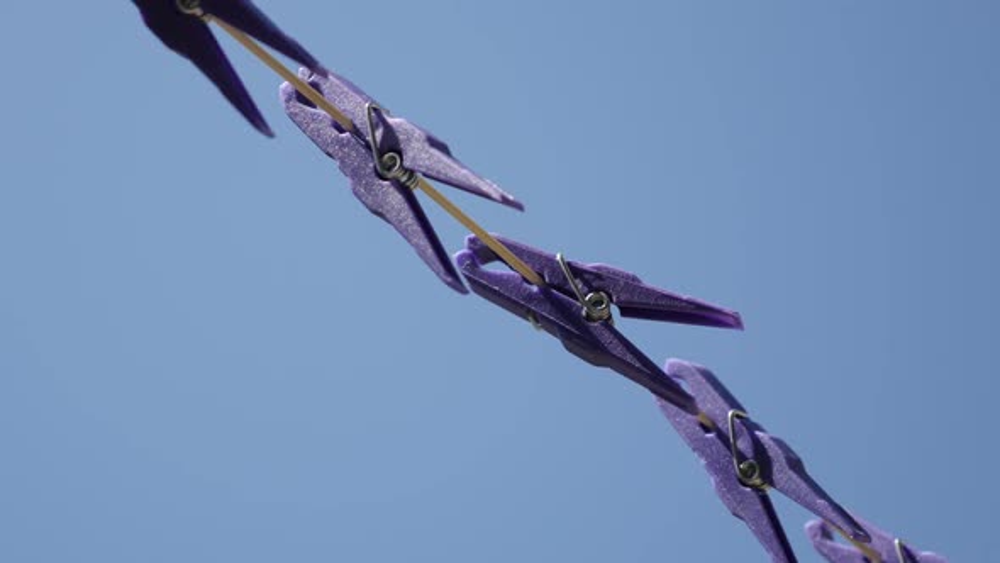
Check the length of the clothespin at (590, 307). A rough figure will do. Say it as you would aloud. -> seven centimetres
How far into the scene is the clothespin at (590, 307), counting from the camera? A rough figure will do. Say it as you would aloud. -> forty-nine centimetres
